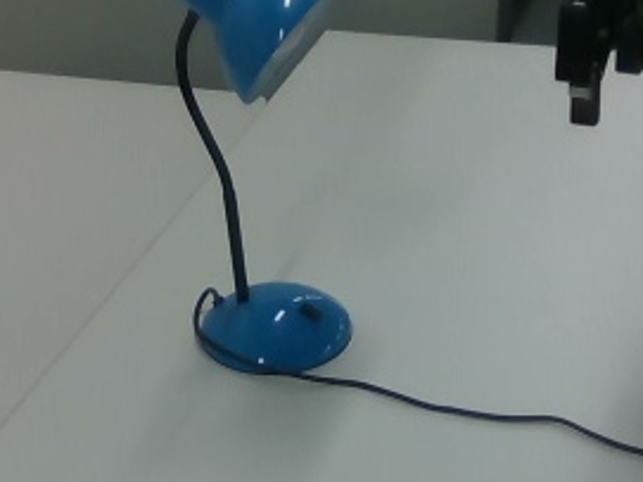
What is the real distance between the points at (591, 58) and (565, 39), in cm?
2.4
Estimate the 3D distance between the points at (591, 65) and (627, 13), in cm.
5.3
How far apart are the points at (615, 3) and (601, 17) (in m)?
0.02
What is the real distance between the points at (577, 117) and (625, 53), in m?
0.10
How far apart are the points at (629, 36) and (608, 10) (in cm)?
9.8
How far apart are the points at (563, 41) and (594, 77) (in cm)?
4.0
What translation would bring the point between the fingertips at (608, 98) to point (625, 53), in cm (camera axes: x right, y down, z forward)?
1.8, -4.0, 1.8
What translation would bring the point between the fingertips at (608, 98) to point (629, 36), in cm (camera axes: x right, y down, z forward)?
1.9, -5.1, 0.7
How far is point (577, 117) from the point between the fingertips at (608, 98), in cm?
5.7
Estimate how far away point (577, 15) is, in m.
1.04
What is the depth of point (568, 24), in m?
1.05
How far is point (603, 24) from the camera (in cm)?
107.0
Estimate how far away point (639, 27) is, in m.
1.14
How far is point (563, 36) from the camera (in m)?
1.05
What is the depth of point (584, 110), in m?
1.09
